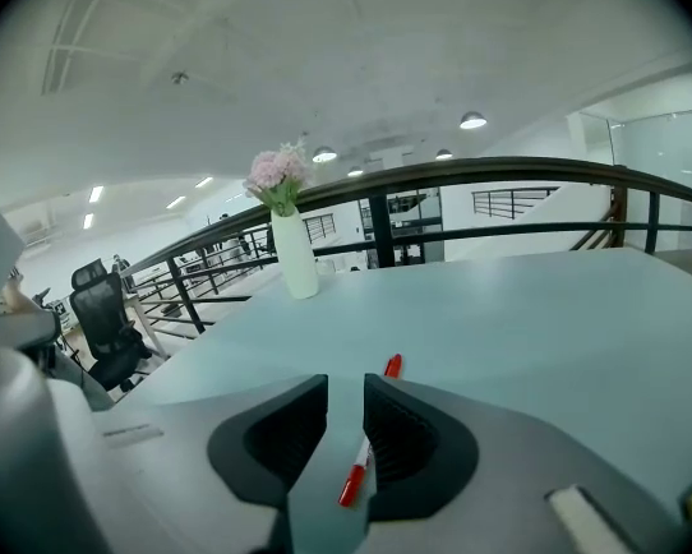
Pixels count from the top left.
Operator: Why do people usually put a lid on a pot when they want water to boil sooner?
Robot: A lid keeps heat and steam in, so the water heats up faster.
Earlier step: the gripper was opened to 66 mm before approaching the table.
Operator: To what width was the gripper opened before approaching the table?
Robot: The gripper was opened to 66 mm.
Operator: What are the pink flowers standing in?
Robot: The pink flowers are in a white vase.
Operator: Which lies at the greater depth: the spot at pixel (324, 439) or the spot at pixel (273, 314)?
Robot: The spot at pixel (273, 314) is the farther one.
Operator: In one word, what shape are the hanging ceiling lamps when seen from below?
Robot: Round
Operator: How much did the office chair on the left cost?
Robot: I can't tell the chair's price from the photo.
Operator: What depth would a depth sensor at the camera report for the pen at (360, 458)?
Robot: I'd say 4.3 in.
